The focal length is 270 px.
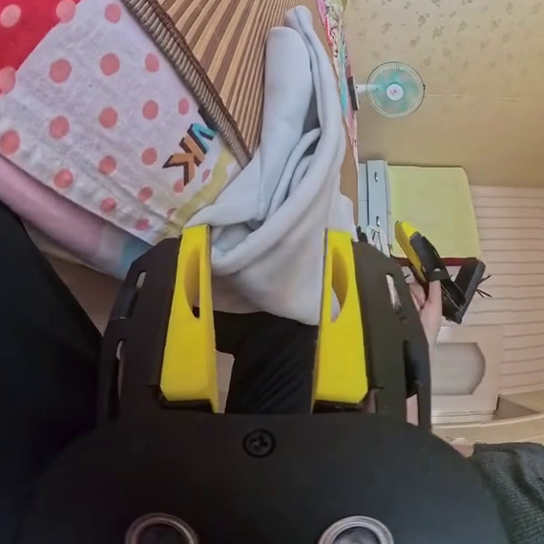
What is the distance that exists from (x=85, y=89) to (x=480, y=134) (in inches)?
110.37

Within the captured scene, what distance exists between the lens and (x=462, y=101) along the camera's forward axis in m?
1.517

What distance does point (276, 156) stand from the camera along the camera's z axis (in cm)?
19.6

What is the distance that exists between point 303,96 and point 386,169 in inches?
103.94

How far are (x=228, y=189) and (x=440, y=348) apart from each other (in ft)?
9.417

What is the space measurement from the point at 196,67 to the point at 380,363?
0.162 metres

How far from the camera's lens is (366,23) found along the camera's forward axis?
115.3 cm

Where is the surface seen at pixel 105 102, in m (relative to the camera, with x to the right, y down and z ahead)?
(-0.073, -0.071, 0.088)

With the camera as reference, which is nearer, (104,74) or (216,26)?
(104,74)

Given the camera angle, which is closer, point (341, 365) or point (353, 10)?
point (341, 365)

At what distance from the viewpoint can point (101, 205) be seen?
120 millimetres

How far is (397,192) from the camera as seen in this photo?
244.6 centimetres

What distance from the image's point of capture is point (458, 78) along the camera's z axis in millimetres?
1339

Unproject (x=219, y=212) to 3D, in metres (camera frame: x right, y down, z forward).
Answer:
(-0.036, -0.039, 0.175)

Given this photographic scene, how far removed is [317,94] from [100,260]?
21.8 cm

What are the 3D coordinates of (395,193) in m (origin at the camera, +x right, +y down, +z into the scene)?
(1.244, -0.760, 2.451)

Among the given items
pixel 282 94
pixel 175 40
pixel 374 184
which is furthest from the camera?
pixel 374 184

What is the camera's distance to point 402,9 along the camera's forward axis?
3.252ft

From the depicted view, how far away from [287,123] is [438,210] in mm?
2683

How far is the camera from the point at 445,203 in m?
2.273

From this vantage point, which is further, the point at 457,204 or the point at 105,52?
the point at 457,204

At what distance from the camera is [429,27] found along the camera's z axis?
1.050m

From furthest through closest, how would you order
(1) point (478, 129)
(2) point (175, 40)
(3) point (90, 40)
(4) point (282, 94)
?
(1) point (478, 129) → (4) point (282, 94) → (2) point (175, 40) → (3) point (90, 40)
